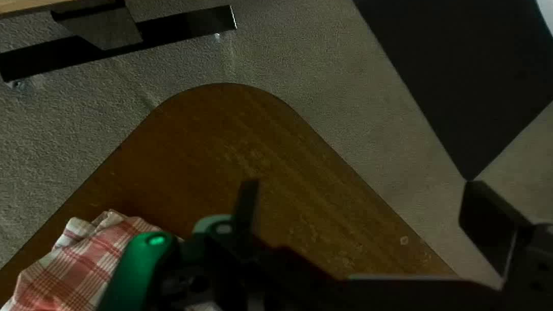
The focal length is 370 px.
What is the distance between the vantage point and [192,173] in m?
0.492

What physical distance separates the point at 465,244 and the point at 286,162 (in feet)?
4.591

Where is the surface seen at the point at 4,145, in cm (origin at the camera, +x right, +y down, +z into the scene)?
(-75.5, -2.7, 106.8)

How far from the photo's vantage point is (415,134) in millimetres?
1447

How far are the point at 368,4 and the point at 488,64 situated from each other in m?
0.593

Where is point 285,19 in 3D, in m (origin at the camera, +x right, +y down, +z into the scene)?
(0.029, -0.450, 1.238)

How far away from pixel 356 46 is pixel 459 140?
0.602 meters

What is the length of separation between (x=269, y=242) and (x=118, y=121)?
0.796 m

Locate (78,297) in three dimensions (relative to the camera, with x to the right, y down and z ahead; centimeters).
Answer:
(-22.2, 16.1, 43.1)

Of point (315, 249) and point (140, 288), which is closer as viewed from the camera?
point (140, 288)

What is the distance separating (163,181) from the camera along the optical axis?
48.4 centimetres

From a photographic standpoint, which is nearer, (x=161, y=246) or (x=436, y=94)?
(x=161, y=246)

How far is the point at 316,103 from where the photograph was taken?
4.307 feet

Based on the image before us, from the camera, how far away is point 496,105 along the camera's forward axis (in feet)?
5.055

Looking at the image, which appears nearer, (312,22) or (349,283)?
(349,283)

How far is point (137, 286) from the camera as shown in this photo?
0.296ft

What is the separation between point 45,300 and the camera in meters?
0.421

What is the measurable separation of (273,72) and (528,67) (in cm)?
113.1

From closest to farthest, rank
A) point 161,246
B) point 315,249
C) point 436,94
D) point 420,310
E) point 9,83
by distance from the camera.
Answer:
1. point 420,310
2. point 161,246
3. point 315,249
4. point 9,83
5. point 436,94

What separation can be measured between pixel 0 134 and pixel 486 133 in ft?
5.631

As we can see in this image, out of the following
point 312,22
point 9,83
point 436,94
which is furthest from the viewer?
point 436,94

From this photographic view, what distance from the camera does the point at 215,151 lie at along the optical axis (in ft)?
1.629

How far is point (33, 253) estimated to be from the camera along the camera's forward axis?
17.85 inches
